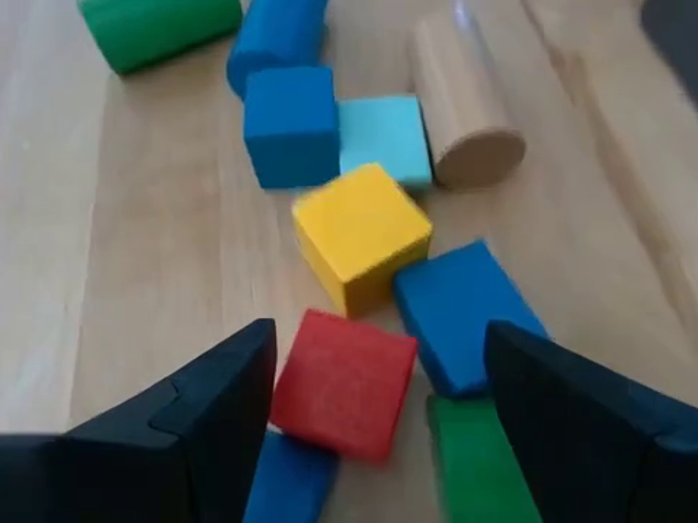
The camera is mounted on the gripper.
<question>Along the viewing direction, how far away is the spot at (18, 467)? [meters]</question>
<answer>Around 0.034 m.</answer>
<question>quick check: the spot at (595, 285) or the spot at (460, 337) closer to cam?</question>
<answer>The spot at (460, 337).</answer>
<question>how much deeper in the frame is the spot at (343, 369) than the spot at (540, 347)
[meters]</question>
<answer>Around 0.024 m.</answer>
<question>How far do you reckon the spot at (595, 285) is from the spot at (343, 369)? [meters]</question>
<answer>Around 0.090 m.</answer>
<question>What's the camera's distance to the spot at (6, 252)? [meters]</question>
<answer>Around 0.166 m.</answer>
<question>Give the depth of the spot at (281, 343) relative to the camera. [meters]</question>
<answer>Around 0.146 m.</answer>
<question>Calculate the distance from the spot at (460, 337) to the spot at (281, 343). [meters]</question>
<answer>Around 0.055 m.</answer>
